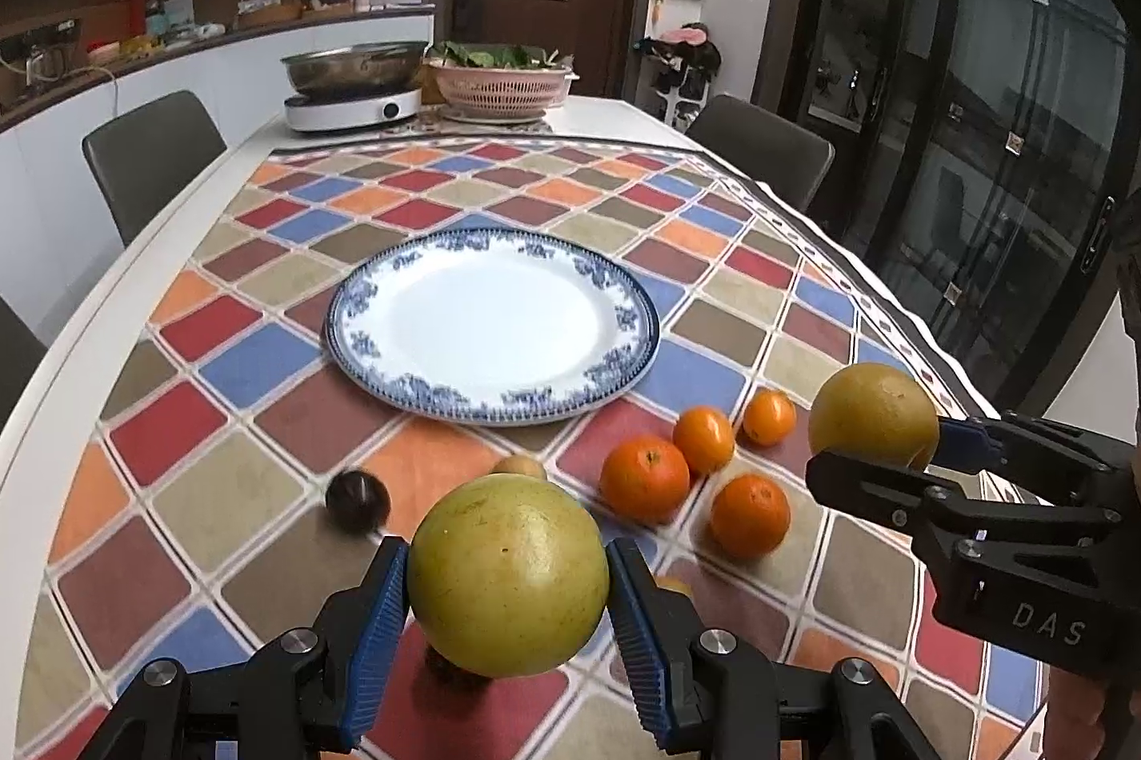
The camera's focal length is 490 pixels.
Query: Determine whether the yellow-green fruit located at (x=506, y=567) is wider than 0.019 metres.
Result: yes
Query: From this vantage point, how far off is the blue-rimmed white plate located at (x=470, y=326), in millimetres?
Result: 317 millimetres
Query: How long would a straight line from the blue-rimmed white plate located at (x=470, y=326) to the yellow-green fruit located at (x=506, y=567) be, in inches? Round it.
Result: 10 inches
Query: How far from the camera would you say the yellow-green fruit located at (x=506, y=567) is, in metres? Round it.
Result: 0.09 metres
